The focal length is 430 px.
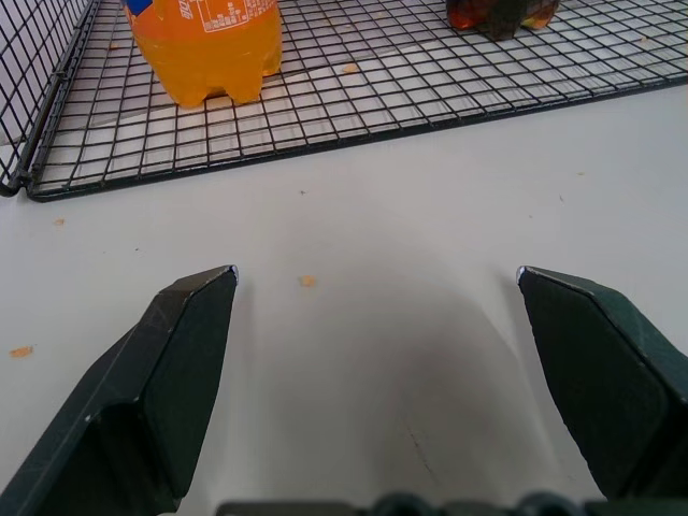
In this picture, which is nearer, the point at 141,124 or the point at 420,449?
the point at 420,449

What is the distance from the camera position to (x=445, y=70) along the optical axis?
202 millimetres

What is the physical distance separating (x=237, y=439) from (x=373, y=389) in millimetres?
33

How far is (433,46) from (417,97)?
55mm

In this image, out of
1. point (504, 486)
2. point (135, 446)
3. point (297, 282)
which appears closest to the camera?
point (135, 446)

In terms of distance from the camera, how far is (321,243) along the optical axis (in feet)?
0.439

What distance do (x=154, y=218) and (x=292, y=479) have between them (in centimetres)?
10.1

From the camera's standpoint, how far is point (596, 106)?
18.0 cm

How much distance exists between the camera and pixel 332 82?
0.660 feet

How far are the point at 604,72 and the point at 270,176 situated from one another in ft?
0.539

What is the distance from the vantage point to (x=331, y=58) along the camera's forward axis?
219 mm

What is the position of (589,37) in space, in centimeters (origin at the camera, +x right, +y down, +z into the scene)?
(13.0, -11.8, 22.2)

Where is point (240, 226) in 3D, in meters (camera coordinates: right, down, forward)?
(-0.034, -0.011, 0.141)

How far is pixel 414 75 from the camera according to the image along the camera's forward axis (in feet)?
0.659

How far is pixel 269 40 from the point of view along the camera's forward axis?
0.178 m

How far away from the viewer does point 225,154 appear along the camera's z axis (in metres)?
0.167

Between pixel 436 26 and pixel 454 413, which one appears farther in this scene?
pixel 436 26

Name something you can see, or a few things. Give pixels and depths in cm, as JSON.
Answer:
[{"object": "orange bottle", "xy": [210, 47], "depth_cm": 16.4}]
